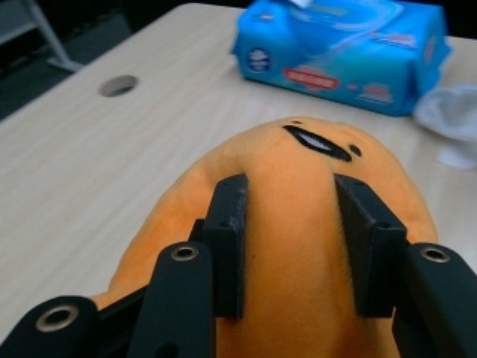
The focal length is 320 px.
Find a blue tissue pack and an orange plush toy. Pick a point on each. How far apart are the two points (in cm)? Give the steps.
Blue tissue pack: pixel (357, 52), depth ≈ 29.4 cm
Orange plush toy: pixel (301, 321), depth ≈ 8.5 cm
Gap in the image plane ≈ 17.1 cm
Depth gap = 29.4 − 8.5 = 20.9 cm
Distance = √(gap in the image plane² + depth gap²) = √(17.1² + 20.9²) = 27.0 cm
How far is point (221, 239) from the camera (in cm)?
7.4
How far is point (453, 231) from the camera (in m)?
0.233
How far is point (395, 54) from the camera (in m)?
0.280
